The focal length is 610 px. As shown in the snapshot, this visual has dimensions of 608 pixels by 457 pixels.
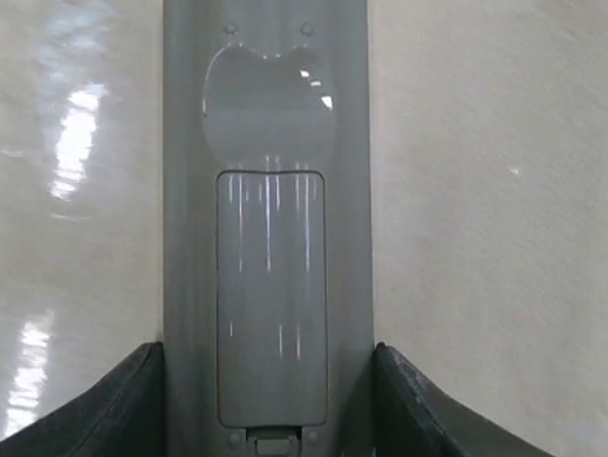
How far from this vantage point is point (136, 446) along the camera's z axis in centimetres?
9.5

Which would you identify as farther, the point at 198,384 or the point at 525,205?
the point at 525,205

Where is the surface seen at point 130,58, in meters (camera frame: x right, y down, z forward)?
(-0.044, -0.043, 0.157)

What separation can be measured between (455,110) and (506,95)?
15 millimetres

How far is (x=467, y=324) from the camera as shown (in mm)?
160

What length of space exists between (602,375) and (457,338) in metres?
0.042

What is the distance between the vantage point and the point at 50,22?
155 mm

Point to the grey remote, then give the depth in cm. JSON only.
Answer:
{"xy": [265, 135], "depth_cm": 13.7}

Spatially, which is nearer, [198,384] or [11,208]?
[198,384]

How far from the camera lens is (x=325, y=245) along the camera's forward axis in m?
0.135

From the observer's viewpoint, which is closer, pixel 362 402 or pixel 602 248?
pixel 362 402

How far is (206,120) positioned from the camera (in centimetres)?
13.6

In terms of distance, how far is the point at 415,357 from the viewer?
0.514 ft

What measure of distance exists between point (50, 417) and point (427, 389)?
64 mm

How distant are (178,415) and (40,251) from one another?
0.055m

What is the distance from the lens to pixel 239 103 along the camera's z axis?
13.7 centimetres

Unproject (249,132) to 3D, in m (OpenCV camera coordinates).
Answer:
(-0.012, -0.021, 0.136)

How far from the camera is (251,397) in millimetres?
126
